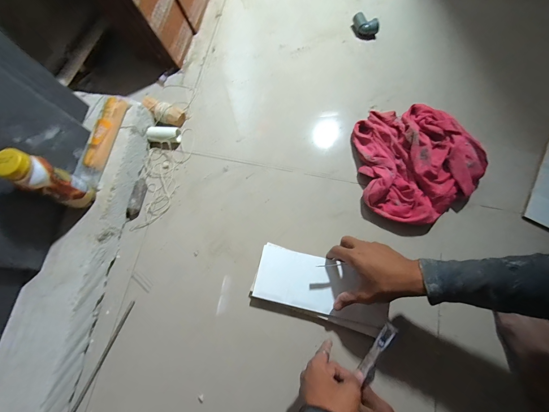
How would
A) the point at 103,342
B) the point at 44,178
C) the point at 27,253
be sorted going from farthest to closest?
the point at 103,342 > the point at 27,253 > the point at 44,178

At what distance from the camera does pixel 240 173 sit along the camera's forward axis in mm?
565

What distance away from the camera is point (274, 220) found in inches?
21.39

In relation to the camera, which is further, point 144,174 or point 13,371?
point 144,174

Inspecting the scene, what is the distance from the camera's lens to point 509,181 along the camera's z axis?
21.21 inches

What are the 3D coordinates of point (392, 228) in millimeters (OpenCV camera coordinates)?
(242, 48, 525)

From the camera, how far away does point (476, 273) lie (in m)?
0.33

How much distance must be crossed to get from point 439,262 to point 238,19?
735mm

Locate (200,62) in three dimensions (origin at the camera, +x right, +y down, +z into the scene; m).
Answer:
(-0.182, -0.353, 0.641)

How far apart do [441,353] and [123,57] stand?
935mm

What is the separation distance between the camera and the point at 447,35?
2.422ft

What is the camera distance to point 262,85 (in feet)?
2.05

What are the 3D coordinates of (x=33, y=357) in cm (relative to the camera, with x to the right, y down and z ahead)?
(-37.3, 23.5, 38.9)

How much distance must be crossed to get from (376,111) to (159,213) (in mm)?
525

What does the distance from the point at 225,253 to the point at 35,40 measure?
1.865ft

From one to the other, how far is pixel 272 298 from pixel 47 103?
0.51m

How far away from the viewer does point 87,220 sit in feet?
1.49

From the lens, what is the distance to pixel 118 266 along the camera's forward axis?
508mm

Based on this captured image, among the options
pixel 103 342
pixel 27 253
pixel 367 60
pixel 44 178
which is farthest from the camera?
pixel 367 60

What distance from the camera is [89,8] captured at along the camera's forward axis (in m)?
0.51

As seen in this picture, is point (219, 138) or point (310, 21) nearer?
point (219, 138)

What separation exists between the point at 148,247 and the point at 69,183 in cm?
18.0
